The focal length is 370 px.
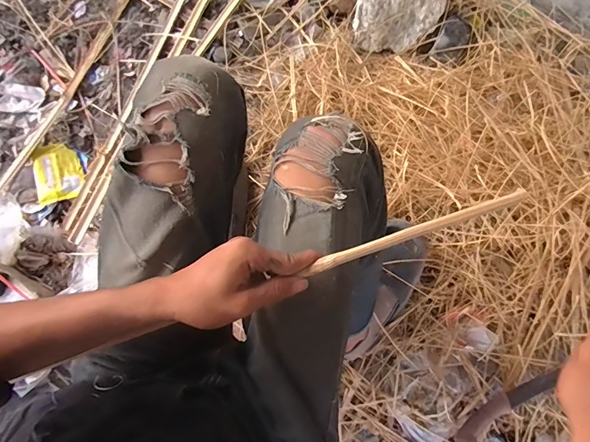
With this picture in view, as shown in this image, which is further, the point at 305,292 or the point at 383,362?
the point at 383,362

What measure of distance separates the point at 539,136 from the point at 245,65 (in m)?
0.736

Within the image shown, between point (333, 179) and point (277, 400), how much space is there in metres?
0.255

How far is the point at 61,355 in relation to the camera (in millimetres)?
373

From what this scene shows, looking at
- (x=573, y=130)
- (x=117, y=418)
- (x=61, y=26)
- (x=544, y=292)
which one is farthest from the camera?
(x=61, y=26)

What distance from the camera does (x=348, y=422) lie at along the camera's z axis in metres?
0.749

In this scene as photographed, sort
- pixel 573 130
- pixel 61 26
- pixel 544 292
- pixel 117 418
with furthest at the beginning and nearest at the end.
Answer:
1. pixel 61 26
2. pixel 573 130
3. pixel 544 292
4. pixel 117 418

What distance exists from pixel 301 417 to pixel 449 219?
10.66 inches

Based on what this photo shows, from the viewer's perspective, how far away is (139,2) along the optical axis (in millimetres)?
992

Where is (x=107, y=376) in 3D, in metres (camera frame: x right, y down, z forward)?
(-0.220, 0.184, 0.458)

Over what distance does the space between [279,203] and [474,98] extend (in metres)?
0.685

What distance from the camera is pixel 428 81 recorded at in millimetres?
867

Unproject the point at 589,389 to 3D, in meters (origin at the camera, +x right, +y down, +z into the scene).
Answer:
(0.227, 0.129, 0.269)

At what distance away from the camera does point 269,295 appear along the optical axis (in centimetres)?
34.2

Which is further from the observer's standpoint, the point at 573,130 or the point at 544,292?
the point at 573,130

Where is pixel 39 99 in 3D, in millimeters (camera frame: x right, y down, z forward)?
(-605, -291, 935)

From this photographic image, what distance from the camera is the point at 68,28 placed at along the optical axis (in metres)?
0.985

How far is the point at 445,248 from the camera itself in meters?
0.807

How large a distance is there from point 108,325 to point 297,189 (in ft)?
0.714

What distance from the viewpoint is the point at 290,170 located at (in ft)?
1.335

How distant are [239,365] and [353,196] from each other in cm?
25.3

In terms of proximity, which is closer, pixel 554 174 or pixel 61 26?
pixel 554 174

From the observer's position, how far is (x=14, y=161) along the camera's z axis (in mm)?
913
